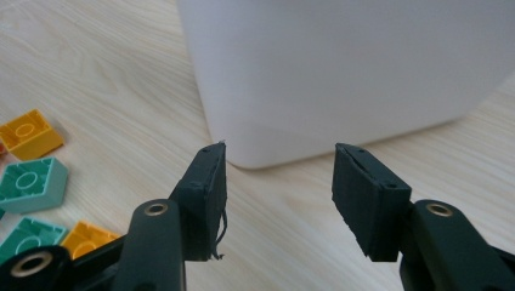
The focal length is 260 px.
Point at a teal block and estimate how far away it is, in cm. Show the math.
Position in the image: (33, 182)
Opposite edges: (34, 160), (34, 211)
Size in pixels = 211 - 160 = 51 px
Physical size ≈ 3.7 cm
Distance from the camera = focal length * physical size / size in pixels = 260 * 3.7 / 51 = 18.9 cm
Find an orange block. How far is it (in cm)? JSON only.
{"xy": [28, 132], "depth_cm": 21.5}
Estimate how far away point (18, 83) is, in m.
0.274
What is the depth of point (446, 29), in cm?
15.4
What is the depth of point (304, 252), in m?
0.177
